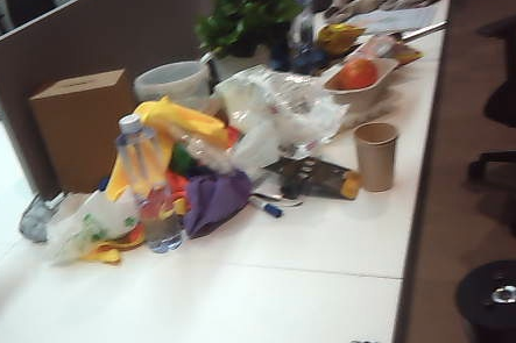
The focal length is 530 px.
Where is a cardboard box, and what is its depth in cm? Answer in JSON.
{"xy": [80, 127], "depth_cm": 99.4}
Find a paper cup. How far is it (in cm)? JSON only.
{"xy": [376, 154], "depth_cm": 87.6}
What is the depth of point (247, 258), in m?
0.84
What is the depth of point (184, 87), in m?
1.03
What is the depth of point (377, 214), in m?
0.87
